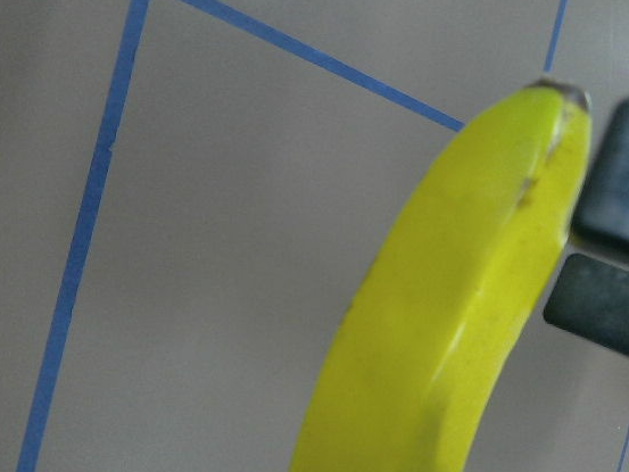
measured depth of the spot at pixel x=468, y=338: 110 millimeters
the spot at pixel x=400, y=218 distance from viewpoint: 127 millimeters
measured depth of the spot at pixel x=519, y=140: 121 millimeters
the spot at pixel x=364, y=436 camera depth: 109 millimeters
